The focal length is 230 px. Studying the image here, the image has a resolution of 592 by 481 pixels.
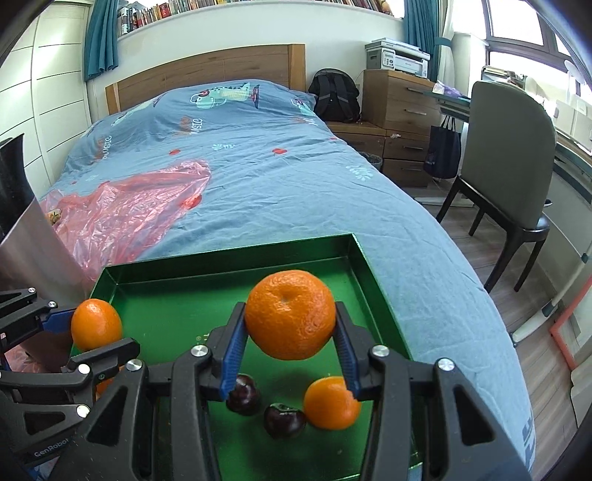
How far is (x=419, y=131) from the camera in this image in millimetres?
1244

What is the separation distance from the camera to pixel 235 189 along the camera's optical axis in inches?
15.49

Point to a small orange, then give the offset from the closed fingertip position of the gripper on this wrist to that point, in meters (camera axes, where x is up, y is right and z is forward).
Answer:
(330, 403), offset (-0.057, 0.024, -0.017)

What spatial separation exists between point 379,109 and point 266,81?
754mm

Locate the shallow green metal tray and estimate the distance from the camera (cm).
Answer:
[355, 255], 22.4 cm

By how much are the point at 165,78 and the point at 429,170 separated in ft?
6.341

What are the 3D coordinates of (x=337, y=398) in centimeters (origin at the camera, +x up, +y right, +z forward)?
(-9.0, 2.9, 11.3)

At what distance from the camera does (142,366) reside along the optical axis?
0.207 feet

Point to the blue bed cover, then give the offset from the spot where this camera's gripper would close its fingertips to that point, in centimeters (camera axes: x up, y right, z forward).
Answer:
[258,178], offset (17.5, -6.0, 30.0)

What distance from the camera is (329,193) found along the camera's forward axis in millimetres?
369

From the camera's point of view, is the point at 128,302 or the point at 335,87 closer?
the point at 128,302

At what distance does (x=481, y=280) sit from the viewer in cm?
80.2

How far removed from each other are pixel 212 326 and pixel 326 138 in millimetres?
720

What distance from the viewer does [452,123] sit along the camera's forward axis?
1.005 m

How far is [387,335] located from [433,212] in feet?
4.693

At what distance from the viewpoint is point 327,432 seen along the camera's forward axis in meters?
0.121

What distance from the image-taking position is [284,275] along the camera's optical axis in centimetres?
10.8

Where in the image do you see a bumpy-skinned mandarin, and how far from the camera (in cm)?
(291, 315), 9.3 cm

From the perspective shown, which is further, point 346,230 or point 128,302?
point 346,230

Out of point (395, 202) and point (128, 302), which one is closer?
point (128, 302)

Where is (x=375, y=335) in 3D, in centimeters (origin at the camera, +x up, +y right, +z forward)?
(-7.4, 7.4, 17.4)
